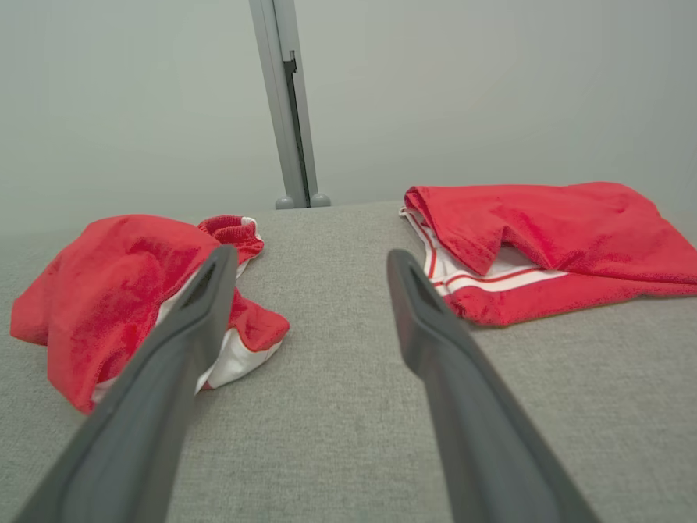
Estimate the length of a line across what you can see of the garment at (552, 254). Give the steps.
Actual size: about 20.0 cm
Opposite edges: (426, 257), (696, 251)
Size in the image = sqrt((696 - 426)^2 + (257 - 251)^2) = 270 px
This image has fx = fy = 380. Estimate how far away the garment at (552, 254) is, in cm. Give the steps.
Depth = focal length * actual size / size in the image = 380 * 20.0 / 270 = 28.1 cm
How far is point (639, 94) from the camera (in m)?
0.58
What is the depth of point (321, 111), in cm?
65.4
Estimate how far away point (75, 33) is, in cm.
62.4
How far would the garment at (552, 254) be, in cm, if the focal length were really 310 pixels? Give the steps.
Depth = focal length * actual size / size in the image = 310 * 20.0 / 270 = 23.0 cm
